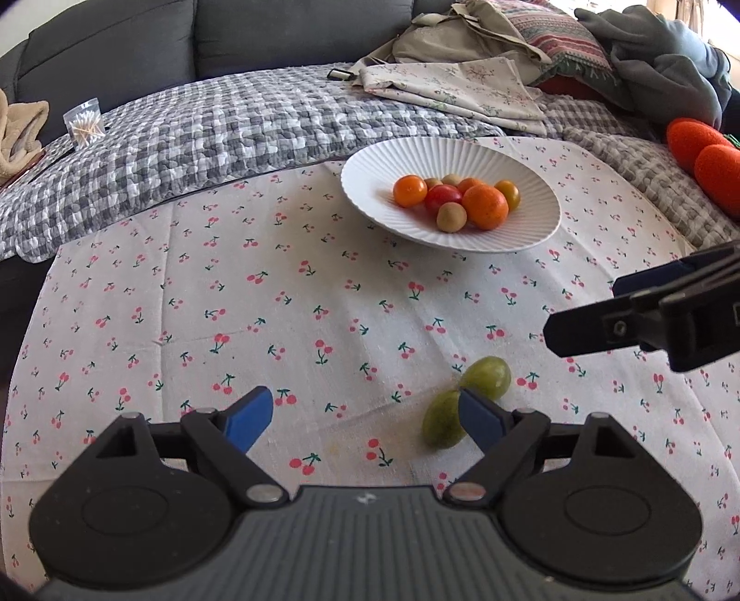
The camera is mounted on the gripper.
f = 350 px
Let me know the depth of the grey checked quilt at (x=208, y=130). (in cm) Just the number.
36.8
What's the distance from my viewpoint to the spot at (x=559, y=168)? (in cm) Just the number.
41.2
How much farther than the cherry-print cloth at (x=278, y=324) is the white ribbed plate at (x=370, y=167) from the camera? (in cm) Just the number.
9.0
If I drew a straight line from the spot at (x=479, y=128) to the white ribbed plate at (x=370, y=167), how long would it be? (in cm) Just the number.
21.8
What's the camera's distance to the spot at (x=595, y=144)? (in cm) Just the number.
42.9
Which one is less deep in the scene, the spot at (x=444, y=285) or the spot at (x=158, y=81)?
spot at (x=444, y=285)
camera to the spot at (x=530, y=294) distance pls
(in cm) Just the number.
26.6
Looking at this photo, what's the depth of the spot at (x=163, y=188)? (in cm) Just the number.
34.5
